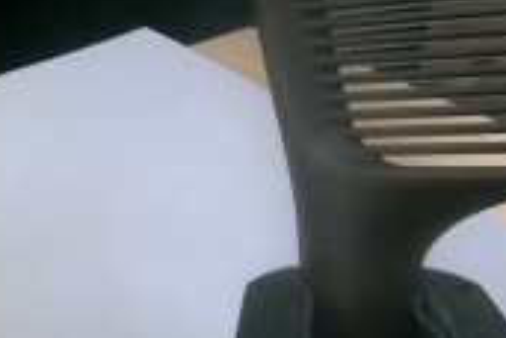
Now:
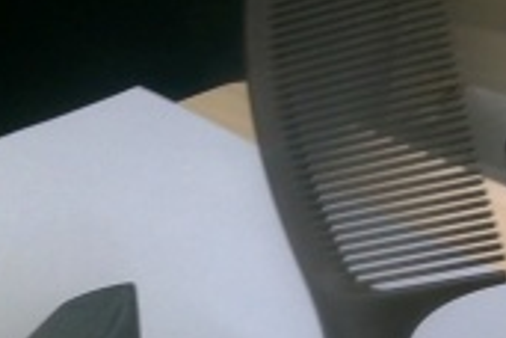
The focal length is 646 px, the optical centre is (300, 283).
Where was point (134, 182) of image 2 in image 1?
[136, 124]
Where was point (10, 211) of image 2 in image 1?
[1, 152]
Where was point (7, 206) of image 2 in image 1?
out of view
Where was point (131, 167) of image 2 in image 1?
[135, 109]
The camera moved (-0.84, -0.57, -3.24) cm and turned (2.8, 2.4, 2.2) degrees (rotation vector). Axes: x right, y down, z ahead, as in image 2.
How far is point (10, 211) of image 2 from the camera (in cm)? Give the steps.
Match in image 1: (1, 152)
Lens distortion: small
Corrected for the turn = (1, 152) rotated by (-2.8, -2.4, -2.2) degrees = (-34, 194)
Disparity in x = -34 - 10 = -44 px
Pixels from centre = -34 - 300 = -334 px
Depth = (focal length * move right - pixels from centre * move ahead) / disparity = (646 * (-0.84) - (-334) * (-3.24)) / (-44) = (-542.64 - 1082.16) / (-44) = -1624.8 / (-44) = 36.9 cm
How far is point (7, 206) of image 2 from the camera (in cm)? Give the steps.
Match in image 1: out of view, so can't triangulate
Depth ~ 38.2 cm
